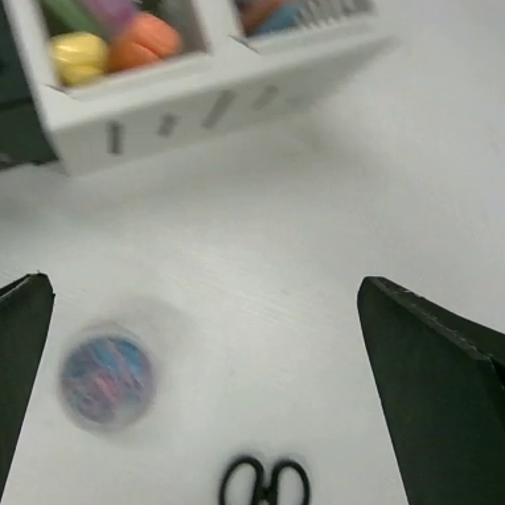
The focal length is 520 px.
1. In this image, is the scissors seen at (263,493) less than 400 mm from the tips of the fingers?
yes
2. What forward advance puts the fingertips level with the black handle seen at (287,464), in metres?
0.023 m
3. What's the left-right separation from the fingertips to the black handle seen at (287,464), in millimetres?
59 mm right
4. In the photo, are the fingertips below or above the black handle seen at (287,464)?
above
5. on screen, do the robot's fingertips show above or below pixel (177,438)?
above
